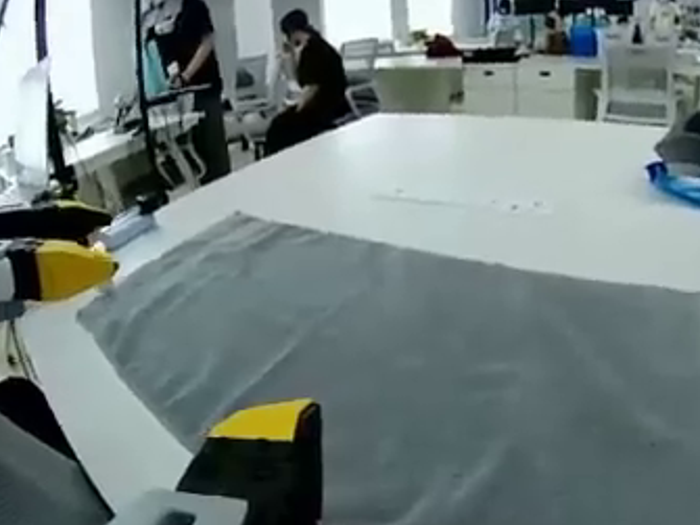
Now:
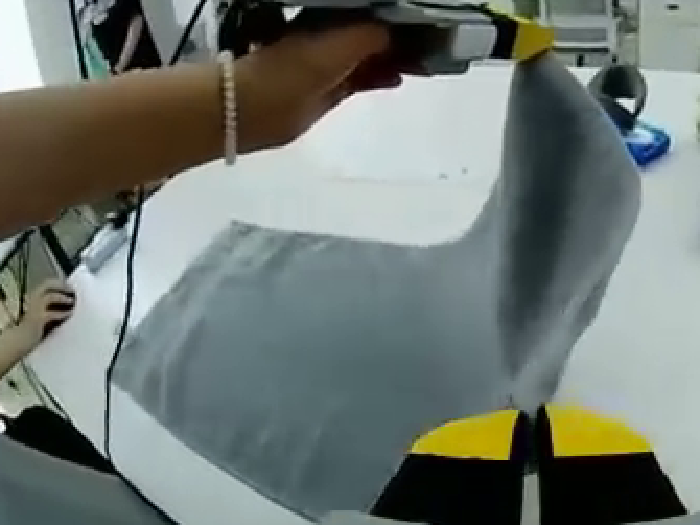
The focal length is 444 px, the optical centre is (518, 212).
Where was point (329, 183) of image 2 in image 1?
[385, 200]
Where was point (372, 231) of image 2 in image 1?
[433, 248]
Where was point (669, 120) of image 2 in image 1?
out of view
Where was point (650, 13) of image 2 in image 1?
out of view
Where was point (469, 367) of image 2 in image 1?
[549, 399]
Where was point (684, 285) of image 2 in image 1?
out of view
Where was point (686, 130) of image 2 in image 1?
out of view
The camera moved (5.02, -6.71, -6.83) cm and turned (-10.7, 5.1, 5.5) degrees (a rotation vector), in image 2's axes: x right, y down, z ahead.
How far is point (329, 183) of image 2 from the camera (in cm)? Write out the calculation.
In image 1: (385, 200)
Lens distortion: too large to triangulate
Depth by eye ~ 69.8 cm
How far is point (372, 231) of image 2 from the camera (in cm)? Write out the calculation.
In image 1: (433, 248)
Lens distortion: small
Corrected for the turn = (433, 248) rotated by (10.7, -5.1, -5.5) degrees = (391, 175)
Disparity in y = 175 - 231 = -56 px
Pixels from centre = 175 - 212 = -37 px
Depth = (focal length * move down - pixels from centre * move ahead) / disparity = (444 * (-6.71) - (-37) * (-6.83)) / (-56) = (-2979.24 - 252.71) / (-56) = -3231.95 / (-56) = 57.7 cm
